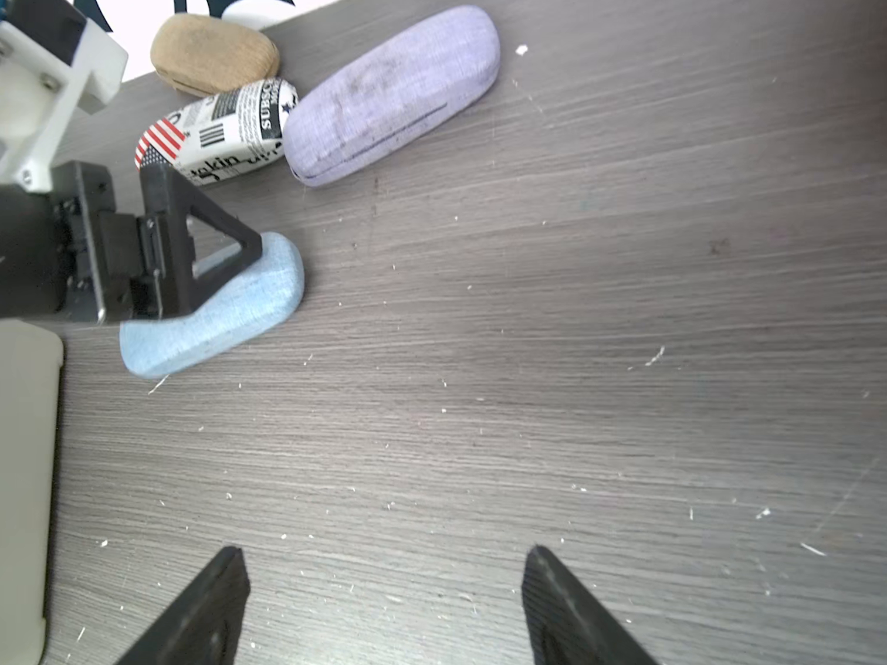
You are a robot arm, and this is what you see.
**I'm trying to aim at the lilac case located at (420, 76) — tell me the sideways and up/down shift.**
Adjust 17 millimetres to the right and 116 millimetres up.

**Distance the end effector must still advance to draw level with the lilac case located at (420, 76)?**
Looks like 230 millimetres.

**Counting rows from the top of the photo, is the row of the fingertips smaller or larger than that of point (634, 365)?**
The row number is larger for the fingertips.

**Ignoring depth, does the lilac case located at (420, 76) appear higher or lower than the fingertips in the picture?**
The lilac case located at (420, 76) is higher in the picture.

